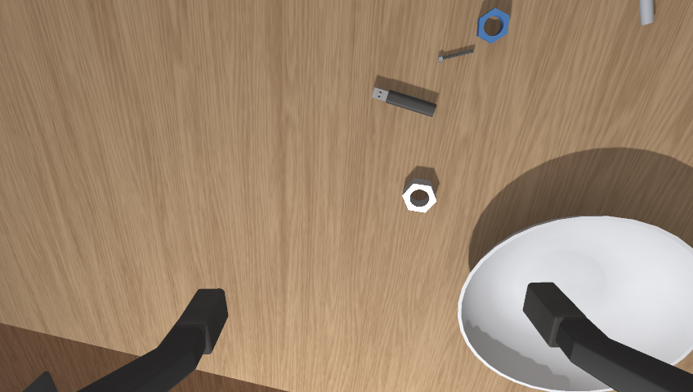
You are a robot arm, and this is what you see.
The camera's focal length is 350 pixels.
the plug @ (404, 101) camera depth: 273 millimetres
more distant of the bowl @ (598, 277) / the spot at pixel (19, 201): the spot at pixel (19, 201)
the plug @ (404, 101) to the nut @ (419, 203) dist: 91 millimetres
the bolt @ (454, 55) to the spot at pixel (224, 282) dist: 338 millimetres
